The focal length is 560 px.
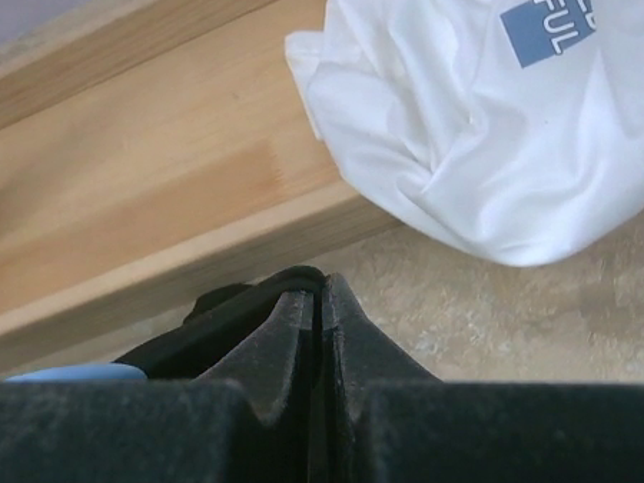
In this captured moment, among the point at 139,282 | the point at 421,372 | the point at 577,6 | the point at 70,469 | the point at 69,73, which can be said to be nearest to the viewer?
the point at 70,469

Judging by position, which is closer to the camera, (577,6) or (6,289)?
(577,6)

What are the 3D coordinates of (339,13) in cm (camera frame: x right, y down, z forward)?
(1.2, -15.9, 38.7)

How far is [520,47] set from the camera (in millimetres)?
275

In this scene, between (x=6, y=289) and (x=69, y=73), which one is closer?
(x=6, y=289)

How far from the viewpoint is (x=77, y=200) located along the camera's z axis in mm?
438

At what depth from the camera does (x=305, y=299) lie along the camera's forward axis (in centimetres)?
12.3

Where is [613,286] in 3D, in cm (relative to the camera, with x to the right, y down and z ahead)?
(15.5, 2.4, 29.7)

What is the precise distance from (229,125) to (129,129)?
0.300 feet

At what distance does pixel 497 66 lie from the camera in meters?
0.280

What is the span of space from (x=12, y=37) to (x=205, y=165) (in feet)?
1.020

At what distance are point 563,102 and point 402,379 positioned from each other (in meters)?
0.223

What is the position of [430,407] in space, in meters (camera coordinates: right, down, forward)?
(0.006, 0.010, 0.034)

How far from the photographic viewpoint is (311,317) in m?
0.113

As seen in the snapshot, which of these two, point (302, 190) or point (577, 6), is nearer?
point (577, 6)

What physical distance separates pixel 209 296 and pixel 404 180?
0.156 metres

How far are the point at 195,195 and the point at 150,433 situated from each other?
0.380 metres

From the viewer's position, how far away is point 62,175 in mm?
454

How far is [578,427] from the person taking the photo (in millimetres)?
33

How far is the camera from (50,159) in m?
0.463

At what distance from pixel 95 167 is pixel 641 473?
0.464m

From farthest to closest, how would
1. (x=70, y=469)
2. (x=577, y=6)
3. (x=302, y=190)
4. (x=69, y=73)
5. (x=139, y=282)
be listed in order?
(x=69, y=73), (x=302, y=190), (x=139, y=282), (x=577, y=6), (x=70, y=469)

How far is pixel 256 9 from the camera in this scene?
44.7cm
